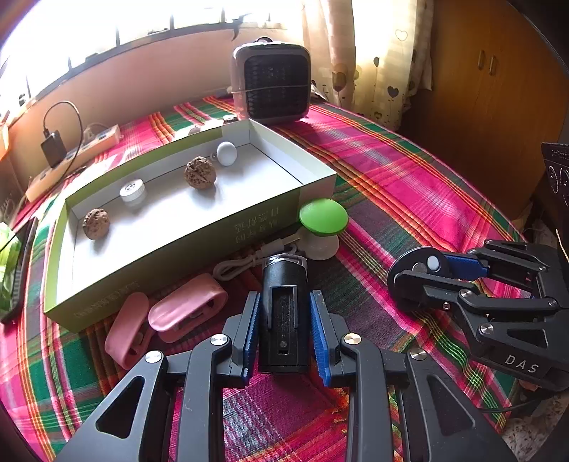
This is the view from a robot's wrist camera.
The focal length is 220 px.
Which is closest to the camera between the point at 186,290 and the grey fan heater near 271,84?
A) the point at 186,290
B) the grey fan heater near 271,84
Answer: A
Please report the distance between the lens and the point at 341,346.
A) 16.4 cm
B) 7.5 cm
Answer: B
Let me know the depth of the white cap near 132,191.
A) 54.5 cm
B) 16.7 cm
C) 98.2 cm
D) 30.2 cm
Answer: B
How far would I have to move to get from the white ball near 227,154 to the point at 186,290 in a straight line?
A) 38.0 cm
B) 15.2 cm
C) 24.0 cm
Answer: B
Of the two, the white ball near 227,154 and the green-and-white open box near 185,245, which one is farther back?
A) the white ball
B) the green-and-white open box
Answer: A
